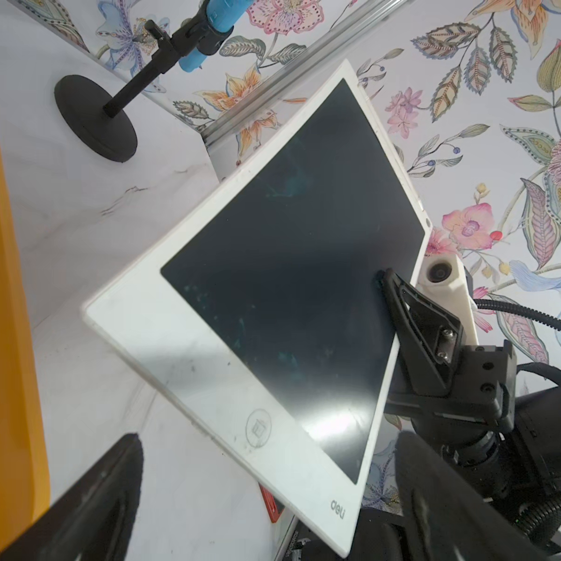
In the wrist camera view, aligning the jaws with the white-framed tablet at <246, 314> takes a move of one centimetre to the left and two centimetres up.
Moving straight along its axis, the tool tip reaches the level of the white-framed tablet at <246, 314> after four centimetres.
